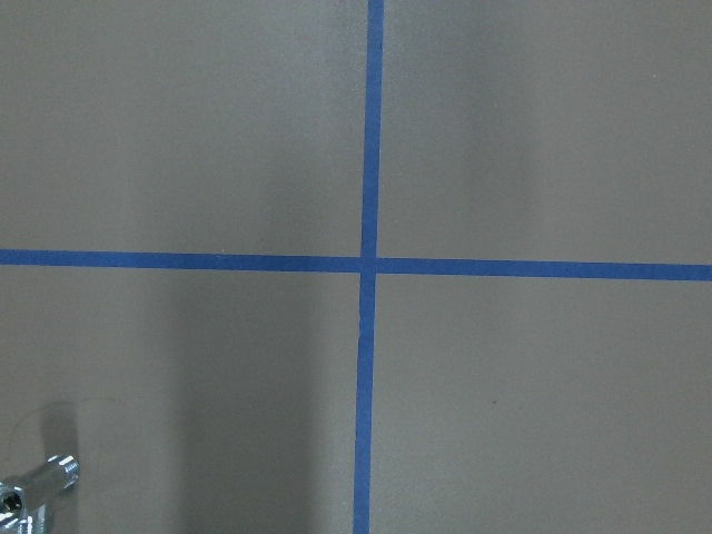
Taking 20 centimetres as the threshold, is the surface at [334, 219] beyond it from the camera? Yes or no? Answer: yes
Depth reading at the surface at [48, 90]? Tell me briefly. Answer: Roughly 33.6 centimetres from the viewpoint.
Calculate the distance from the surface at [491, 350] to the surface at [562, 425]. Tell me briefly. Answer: Close to 6.5 centimetres.
